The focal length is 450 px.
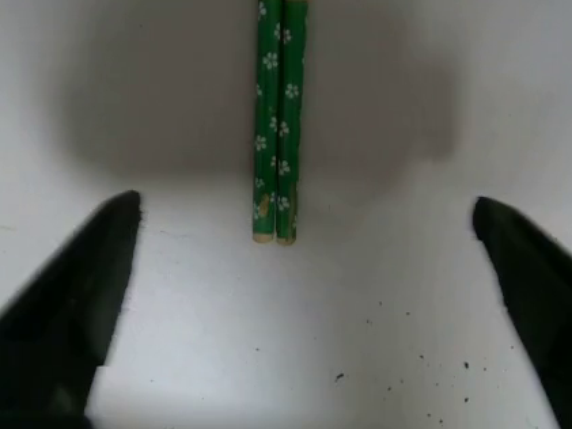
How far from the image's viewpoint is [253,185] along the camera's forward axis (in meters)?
0.144

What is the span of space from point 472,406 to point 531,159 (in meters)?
0.101

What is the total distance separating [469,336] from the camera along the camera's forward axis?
0.547 feet

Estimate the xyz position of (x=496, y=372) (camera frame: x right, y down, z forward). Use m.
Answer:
(0.082, 0.062, 0.174)

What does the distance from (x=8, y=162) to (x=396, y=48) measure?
123mm

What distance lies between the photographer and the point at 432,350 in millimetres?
168

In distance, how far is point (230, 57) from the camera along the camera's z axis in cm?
13.2

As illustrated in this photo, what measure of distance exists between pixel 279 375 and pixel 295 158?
0.273 ft

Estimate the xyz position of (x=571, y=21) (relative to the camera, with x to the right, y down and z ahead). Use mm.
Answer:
(84, -57, 132)

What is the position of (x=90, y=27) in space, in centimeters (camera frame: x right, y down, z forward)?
(-5.6, -5.4, 12.7)

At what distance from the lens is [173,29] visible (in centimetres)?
12.9

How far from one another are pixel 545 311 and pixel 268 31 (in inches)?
3.89

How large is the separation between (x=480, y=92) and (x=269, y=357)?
4.51 inches

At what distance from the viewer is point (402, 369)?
170mm

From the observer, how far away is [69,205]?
0.141 m

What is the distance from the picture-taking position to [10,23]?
125mm

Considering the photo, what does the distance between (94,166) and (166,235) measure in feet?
0.102

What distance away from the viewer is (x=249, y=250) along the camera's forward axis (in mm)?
149
